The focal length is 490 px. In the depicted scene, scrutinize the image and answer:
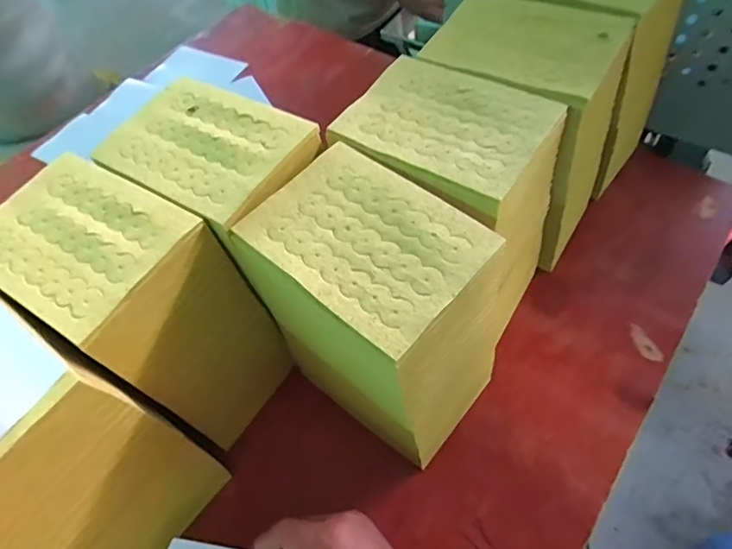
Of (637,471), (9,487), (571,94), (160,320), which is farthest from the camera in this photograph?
(637,471)

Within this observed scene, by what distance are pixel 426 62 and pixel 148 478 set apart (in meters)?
0.422

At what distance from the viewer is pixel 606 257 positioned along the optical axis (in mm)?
592

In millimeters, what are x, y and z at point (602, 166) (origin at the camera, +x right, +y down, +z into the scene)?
(277, -127, 580)

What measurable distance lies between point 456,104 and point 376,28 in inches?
30.70

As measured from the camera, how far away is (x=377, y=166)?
38.1 cm

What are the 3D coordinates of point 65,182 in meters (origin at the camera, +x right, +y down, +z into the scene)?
(-0.241, -0.074, 0.396)

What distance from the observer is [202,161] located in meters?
0.394

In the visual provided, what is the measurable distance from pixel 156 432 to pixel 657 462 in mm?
1408

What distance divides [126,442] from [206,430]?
12.6 cm

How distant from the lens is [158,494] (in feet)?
1.340

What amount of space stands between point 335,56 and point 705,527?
1398 millimetres

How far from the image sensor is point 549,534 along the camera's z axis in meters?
0.439

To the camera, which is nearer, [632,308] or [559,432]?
[559,432]

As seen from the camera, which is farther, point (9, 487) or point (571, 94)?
point (571, 94)

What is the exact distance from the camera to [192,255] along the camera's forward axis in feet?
1.182

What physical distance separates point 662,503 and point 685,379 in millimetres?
389

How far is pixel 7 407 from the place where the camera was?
0.298 metres

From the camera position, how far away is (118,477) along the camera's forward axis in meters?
0.360

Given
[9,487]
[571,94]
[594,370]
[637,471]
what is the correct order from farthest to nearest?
[637,471] → [594,370] → [571,94] → [9,487]

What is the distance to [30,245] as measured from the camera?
0.363m

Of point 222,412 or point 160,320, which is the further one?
point 222,412

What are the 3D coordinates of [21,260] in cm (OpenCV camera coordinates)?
(-24.9, -1.0, 35.7)
